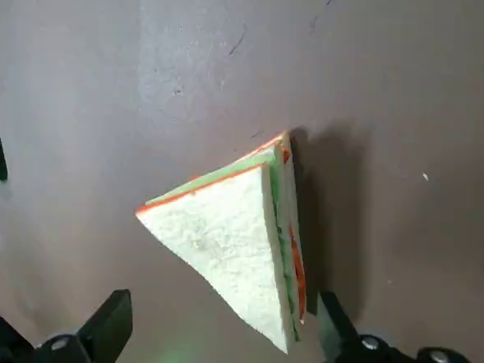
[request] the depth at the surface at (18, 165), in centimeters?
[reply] 40.9 centimeters
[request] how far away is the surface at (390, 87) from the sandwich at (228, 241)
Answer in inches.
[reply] 4.9 inches
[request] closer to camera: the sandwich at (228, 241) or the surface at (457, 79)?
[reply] the surface at (457, 79)
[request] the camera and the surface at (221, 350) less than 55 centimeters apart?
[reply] yes
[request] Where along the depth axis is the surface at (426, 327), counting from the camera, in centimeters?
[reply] 20.3 centimeters
